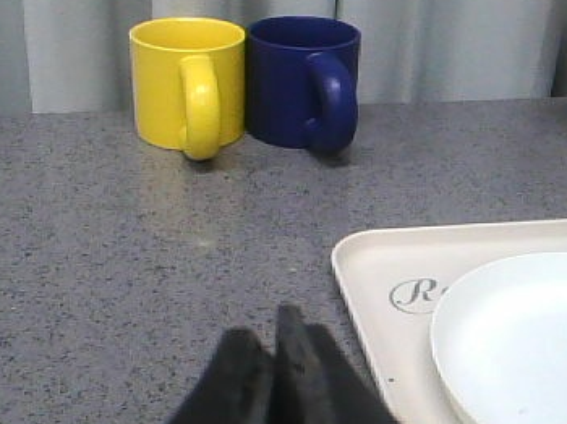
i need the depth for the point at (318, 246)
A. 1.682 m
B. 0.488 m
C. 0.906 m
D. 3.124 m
B.

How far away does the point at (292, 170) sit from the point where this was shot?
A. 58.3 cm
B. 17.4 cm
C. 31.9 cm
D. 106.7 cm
A.

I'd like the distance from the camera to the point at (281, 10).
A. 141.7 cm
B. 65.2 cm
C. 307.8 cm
B.

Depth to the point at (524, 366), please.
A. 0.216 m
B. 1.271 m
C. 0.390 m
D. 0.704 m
C.

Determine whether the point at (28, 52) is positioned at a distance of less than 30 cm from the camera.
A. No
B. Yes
A.

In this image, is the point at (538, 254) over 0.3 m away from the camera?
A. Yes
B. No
A.

